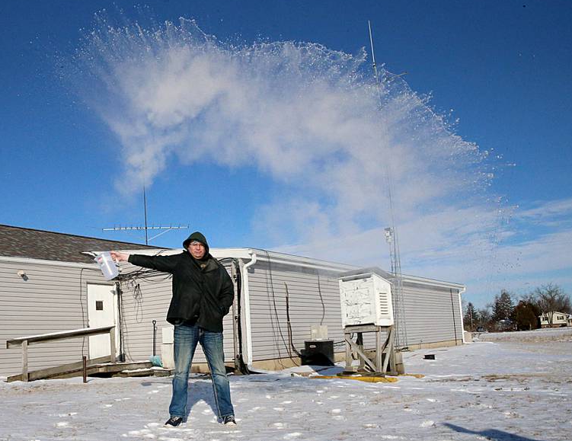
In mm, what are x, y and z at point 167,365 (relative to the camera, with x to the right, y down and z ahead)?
(-2875, 3507, 13017)

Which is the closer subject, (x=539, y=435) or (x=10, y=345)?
(x=539, y=435)

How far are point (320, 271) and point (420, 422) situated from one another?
11426 millimetres

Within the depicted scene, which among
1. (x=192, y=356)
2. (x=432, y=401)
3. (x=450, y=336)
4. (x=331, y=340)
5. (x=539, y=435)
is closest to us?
(x=539, y=435)

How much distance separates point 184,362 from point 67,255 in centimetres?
1183

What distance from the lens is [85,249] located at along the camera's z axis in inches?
691

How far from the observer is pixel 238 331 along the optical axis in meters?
13.4

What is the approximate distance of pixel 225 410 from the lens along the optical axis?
5.35m

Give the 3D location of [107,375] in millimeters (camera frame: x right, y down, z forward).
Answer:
(-4108, 3569, 12411)

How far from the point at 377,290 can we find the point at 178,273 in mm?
6376

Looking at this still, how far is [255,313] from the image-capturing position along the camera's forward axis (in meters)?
13.8

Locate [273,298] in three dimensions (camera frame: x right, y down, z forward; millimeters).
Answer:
(-350, 2128, 14543)

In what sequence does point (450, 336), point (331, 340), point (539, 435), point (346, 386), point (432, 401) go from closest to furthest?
point (539, 435)
point (432, 401)
point (346, 386)
point (331, 340)
point (450, 336)

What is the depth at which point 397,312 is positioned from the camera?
20.3 meters

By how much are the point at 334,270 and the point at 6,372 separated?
374 inches

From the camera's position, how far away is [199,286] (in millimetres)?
5351

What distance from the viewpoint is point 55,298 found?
14.6 m

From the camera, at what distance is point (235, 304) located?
13.4m

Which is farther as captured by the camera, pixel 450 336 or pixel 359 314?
pixel 450 336

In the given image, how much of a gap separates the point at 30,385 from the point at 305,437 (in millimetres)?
7054

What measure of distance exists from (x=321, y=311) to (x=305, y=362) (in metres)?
1.93

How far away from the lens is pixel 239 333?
44.0 ft
